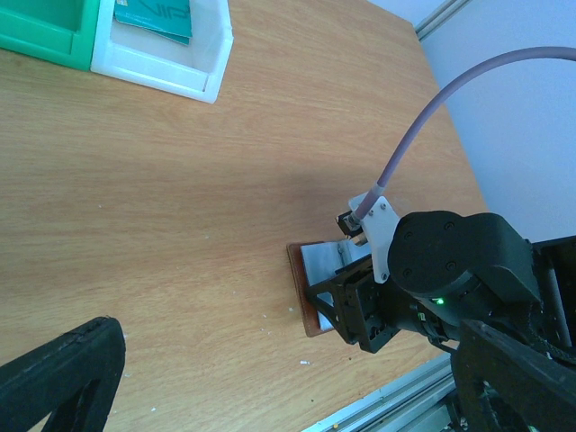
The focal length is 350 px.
Q1. What left-right and up-down translation of the end effector aligns it with the white plastic bin at (132,54), leaving depth alone? Say it as you would aloud.
A1. Left by fourteen centimetres, up by six centimetres

Q2. Is the green bin at (52,31) located on the left relative to the gripper in this image? True or false?
A2. True

Q3. Depth of the white plastic bin at (132,54) from the viewer? Say it as you would aloud.
A3. Thirty-two centimetres

Q4. Would the gripper still be short of the green bin at (52,31) after advancing 42 centimetres in the direction it points? True or false?
A4. False

